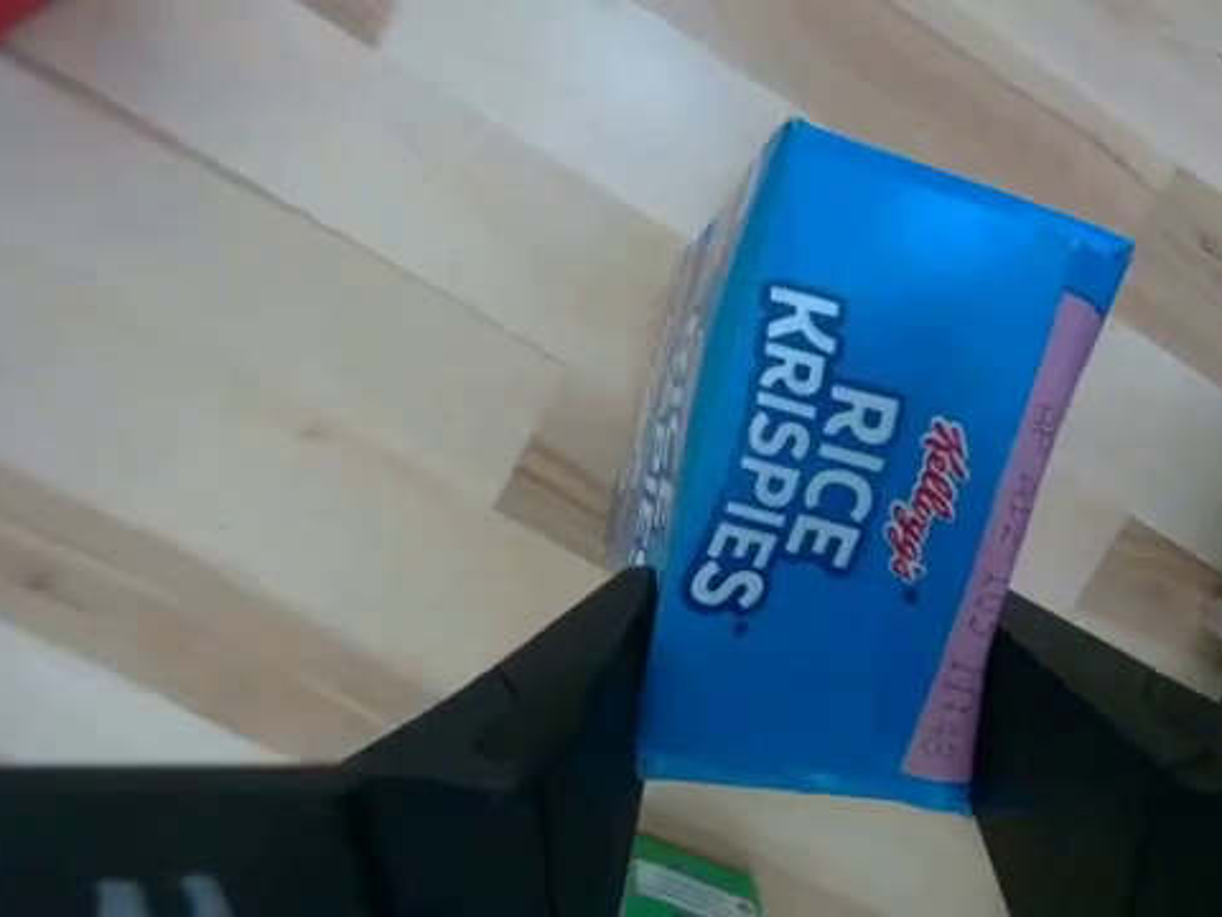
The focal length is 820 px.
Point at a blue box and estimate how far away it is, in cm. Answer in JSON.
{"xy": [892, 301], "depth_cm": 8.3}
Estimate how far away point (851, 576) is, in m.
0.09
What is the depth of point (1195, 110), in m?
0.22
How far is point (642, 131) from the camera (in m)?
0.21
